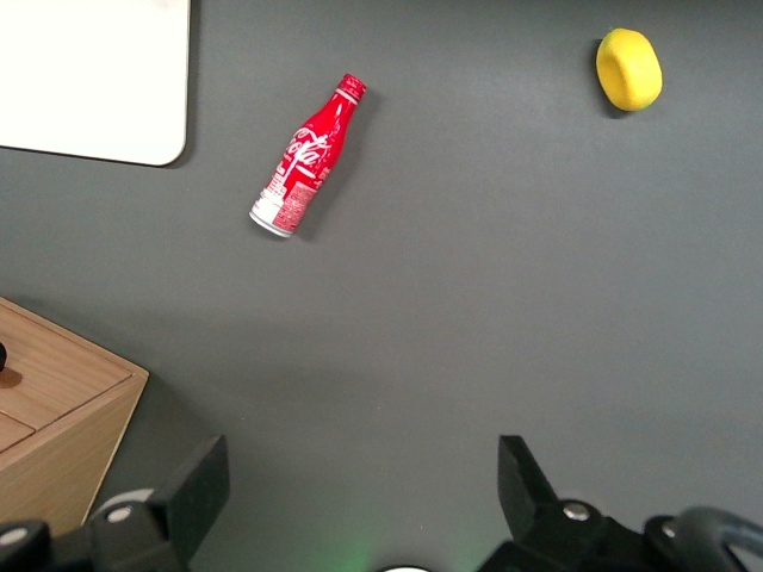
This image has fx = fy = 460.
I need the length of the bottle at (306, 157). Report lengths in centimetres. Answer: Somewhere around 19 centimetres.
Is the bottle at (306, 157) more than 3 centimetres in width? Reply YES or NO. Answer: YES
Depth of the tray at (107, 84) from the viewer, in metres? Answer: Approximately 0.52 metres.
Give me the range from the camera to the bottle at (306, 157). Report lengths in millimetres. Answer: Close to 485 millimetres.
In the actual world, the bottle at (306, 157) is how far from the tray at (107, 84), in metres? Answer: About 0.26 metres, straight-line.
